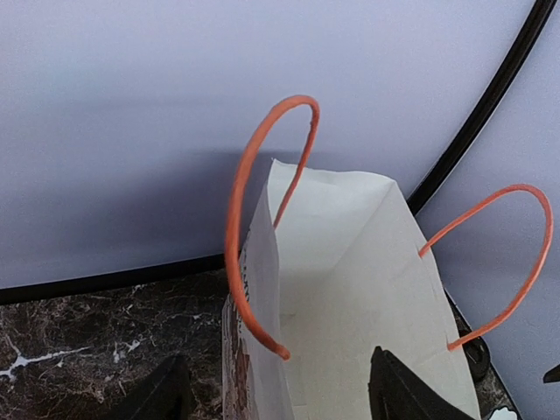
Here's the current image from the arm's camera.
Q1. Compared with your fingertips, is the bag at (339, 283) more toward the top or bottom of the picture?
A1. Top

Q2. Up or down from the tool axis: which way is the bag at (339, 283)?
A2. Down

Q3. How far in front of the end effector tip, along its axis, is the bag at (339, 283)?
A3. 192 mm

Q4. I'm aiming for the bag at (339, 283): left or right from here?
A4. Right

